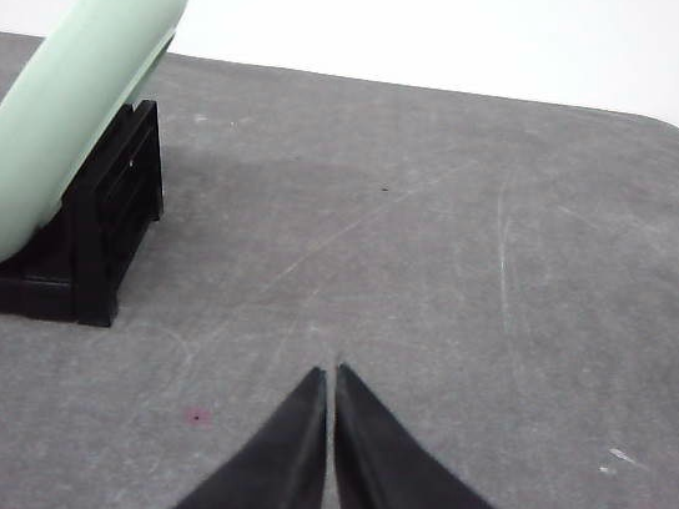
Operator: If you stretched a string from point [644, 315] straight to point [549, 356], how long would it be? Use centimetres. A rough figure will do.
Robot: My estimate is 9 centimetres.
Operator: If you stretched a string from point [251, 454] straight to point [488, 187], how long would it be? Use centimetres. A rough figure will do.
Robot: My estimate is 43 centimetres.
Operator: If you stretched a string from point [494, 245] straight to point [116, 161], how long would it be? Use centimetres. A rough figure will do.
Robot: My estimate is 26 centimetres.
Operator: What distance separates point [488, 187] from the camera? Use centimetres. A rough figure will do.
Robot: About 48 centimetres.
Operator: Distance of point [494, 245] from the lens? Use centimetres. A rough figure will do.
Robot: Looks like 41 centimetres.
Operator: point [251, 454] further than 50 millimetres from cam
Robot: yep
